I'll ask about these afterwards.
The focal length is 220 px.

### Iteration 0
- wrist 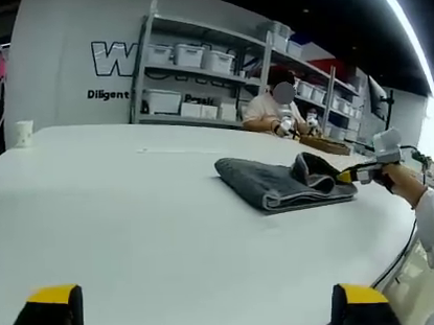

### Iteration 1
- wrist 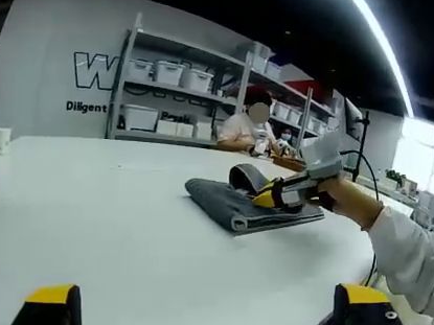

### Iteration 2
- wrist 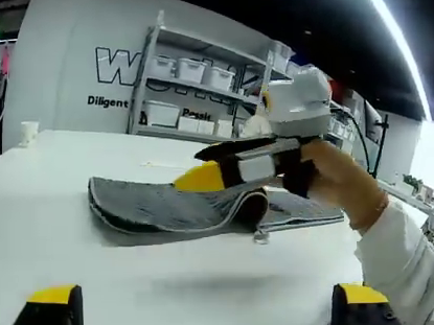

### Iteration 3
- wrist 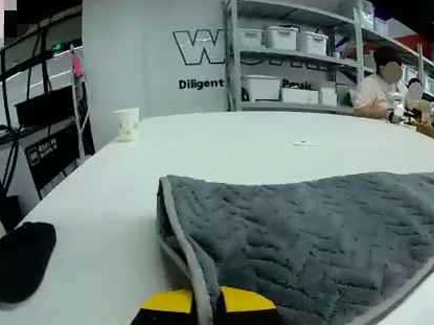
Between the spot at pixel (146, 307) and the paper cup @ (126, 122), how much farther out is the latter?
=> 45.8 centimeters
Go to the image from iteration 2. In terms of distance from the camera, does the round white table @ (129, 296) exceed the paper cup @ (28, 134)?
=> no
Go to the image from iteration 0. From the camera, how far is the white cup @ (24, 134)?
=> 50.9 centimeters
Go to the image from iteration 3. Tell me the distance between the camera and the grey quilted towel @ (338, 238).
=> 15.0 centimeters
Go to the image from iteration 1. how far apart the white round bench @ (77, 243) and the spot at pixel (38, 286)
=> 8.9 centimeters
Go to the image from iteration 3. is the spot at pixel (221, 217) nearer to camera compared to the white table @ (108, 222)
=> yes
